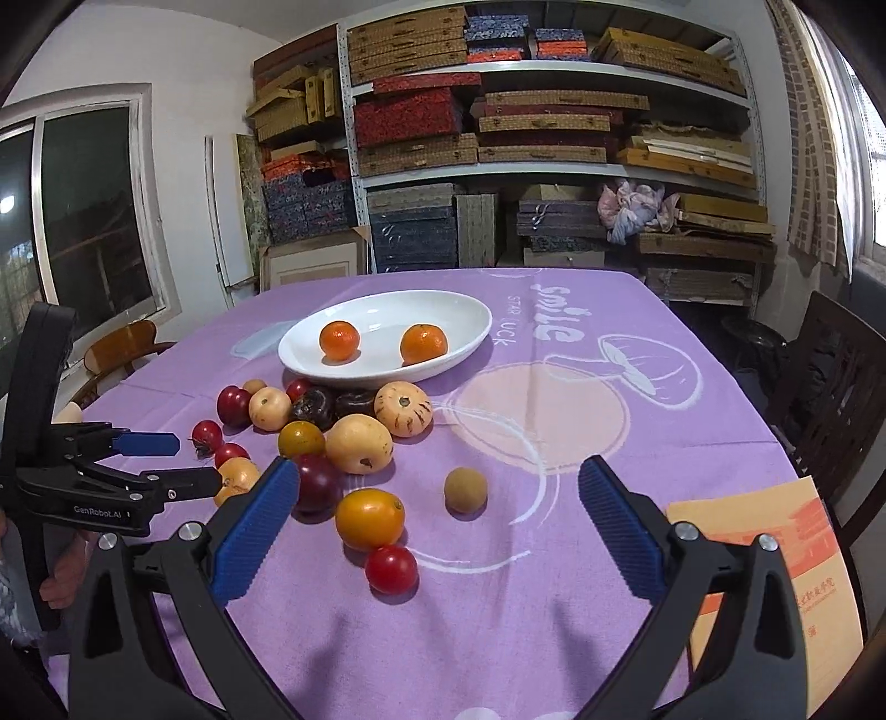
Is a finger opening of 3.9 cm wide enough for the small tan round fruit located at 465,489? (Y/N)

Y.

camera frame: the location of the small tan round fruit located at 465,489 relative to the small red cherry tomato located at 391,569, as left/right, up/down, forward/back distances? Use cm.

4.0 cm right, then 2.8 cm up, then 4.8 cm forward.

